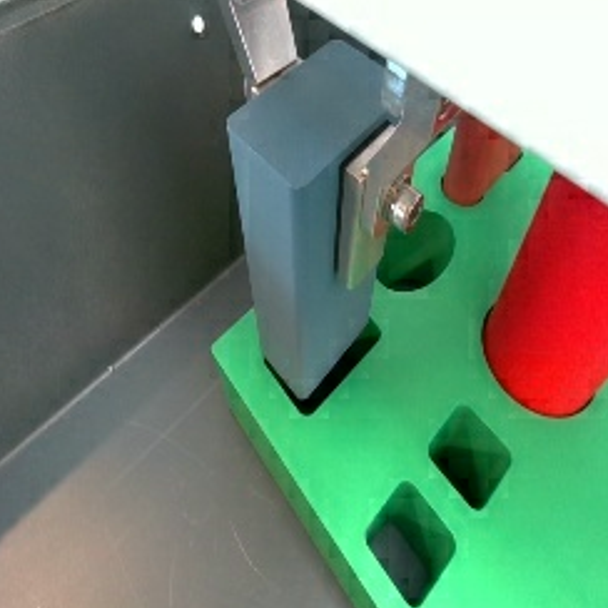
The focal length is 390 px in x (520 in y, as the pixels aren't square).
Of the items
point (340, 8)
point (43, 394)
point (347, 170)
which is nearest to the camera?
point (340, 8)

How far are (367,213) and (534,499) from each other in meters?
0.12

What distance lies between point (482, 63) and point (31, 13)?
0.664ft

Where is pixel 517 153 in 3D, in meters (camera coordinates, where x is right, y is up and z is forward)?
(0.135, 0.072, 0.245)

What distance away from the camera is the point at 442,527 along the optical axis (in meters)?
0.16

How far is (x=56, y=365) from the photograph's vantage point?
8.89 inches

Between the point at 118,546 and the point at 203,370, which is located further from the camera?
the point at 203,370

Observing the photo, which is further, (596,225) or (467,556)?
(467,556)

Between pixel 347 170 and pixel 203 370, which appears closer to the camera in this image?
pixel 347 170

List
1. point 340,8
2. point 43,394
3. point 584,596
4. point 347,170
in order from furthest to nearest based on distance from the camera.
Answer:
point 43,394 > point 584,596 > point 347,170 > point 340,8

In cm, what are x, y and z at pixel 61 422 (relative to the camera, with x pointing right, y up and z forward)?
(-14.7, -5.4, 23.2)

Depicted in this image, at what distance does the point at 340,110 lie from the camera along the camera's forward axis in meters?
0.11

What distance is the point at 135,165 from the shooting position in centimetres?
22.3

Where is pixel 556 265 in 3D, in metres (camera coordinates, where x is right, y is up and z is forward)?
(0.089, 0.010, 0.137)

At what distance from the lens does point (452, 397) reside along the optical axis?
17.9 cm

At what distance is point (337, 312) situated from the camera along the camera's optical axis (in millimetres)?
156

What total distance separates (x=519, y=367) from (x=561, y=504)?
0.141 feet

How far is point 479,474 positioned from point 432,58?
0.17 meters

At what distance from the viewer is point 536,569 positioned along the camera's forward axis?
0.15m

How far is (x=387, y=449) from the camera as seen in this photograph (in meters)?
0.17

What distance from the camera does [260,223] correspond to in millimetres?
123

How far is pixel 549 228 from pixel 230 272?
0.658 feet
